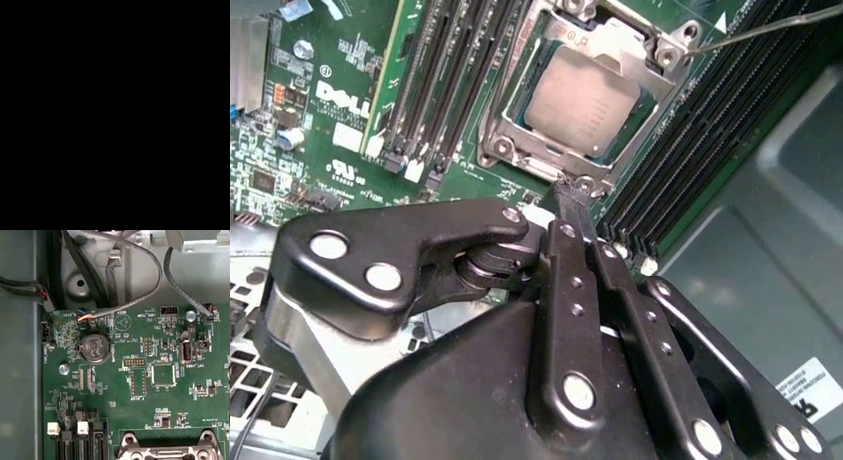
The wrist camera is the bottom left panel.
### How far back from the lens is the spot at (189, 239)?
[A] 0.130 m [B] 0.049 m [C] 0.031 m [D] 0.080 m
[A] 0.130 m

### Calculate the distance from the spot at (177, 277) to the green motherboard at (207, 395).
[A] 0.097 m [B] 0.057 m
[A] 0.097 m

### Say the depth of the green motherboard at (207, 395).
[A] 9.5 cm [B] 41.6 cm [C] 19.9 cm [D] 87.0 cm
[C] 19.9 cm

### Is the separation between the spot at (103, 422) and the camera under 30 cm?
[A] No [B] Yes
[B] Yes

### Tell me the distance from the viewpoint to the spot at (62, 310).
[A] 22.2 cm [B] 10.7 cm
[A] 22.2 cm

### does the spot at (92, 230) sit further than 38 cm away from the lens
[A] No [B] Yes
[A] No

